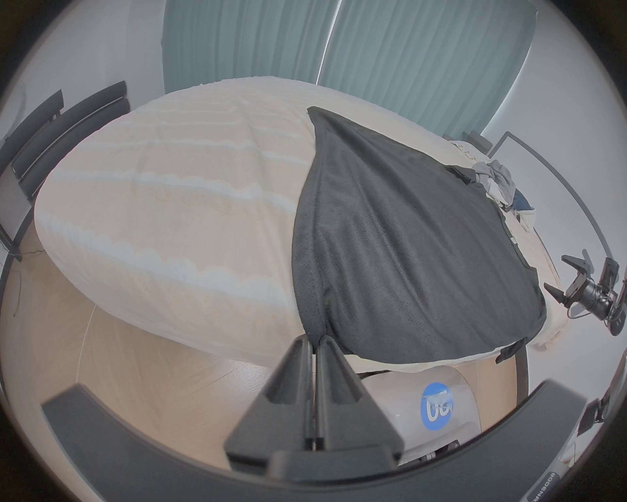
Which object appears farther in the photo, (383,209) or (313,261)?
(383,209)

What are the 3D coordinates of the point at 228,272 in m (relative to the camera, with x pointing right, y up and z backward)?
(-0.053, -0.013, -0.099)

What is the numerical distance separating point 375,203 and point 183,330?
0.690ft

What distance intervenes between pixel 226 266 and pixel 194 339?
79mm

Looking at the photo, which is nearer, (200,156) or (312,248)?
(312,248)

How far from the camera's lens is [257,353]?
0.12m

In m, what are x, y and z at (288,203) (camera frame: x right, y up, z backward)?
(-0.020, 0.040, -0.138)

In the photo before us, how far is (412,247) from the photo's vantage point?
0.15 metres

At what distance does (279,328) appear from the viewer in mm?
103

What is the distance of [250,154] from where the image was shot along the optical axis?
0.16m

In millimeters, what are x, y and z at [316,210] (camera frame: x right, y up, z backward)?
(3, 34, -139)

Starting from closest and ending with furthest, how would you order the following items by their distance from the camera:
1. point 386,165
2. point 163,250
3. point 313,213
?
point 163,250
point 313,213
point 386,165

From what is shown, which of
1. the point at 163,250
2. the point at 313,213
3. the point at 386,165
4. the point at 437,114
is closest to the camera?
the point at 163,250

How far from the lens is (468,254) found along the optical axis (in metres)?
0.17

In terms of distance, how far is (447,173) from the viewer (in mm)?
314

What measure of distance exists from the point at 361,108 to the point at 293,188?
645 millimetres

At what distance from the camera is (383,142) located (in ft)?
0.90

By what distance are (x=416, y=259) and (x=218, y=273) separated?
6.36 inches

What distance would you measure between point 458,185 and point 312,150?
1.120ft

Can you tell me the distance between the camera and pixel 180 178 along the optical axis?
0.12m

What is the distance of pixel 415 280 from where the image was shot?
13.4 cm

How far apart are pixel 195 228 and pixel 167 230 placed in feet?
0.07

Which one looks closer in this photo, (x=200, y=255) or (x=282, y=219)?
(x=200, y=255)
